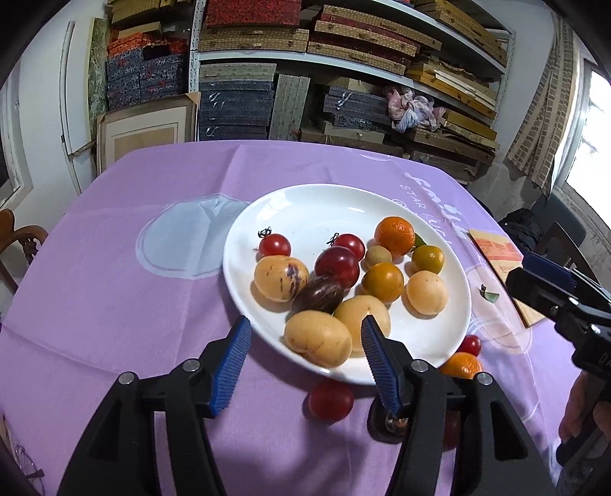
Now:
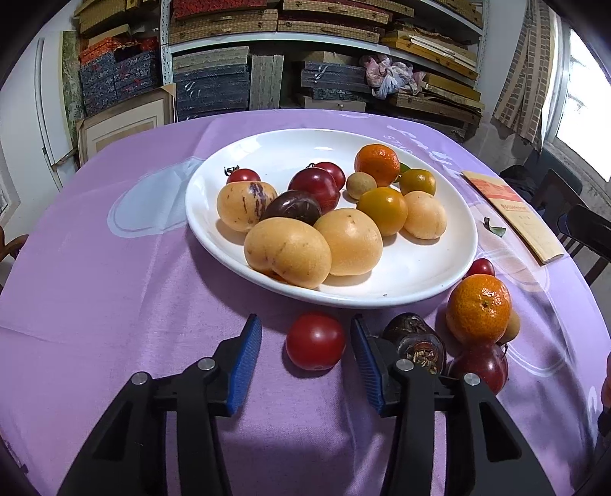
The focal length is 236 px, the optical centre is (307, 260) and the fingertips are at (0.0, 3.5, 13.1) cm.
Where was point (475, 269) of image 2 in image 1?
[464, 346]
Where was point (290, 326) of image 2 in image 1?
[312, 387]
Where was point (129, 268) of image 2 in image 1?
[162, 311]
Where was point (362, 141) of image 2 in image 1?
[384, 206]
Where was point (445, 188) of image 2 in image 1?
[451, 261]
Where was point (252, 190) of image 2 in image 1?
[289, 272]
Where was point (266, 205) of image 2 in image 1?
[299, 288]
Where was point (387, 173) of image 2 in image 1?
[403, 247]
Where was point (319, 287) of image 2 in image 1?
[340, 366]
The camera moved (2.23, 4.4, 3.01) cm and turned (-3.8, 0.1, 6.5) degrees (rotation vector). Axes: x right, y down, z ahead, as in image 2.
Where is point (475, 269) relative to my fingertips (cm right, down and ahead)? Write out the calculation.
In image 1: (464, 346)
Lens distortion: too large to triangulate
Estimated depth ≈ 15.5 cm
Right of the camera ≈ 13.6 cm
Down from the camera ≈ 0.8 cm
From the fingertips = (right, down, depth) - fingertips = (13.6, 0.8, 15.5) - (0.0, 3.5, 13.1) = (13.6, -2.7, 2.4) cm
Is that point where the fingertips would close? no
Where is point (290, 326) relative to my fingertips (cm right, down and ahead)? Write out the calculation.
In image 1: (312, 387)
Lens distortion: too large to triangulate
Estimated depth ≈ 13.8 cm
Right of the camera = (x - centre x) * depth / focal length = (290 - 307) * 13.8 / 236 = -1.0 cm
Down from the camera = (y - centre y) * depth / focal length = (326 - 260) * 13.8 / 236 = 3.9 cm
From the fingertips = (right, down, depth) - fingertips = (-1.0, 3.9, 13.8) - (0.0, 3.5, 13.1) = (-1.0, 0.4, 0.7) cm
Is that point where the fingertips would close? maybe
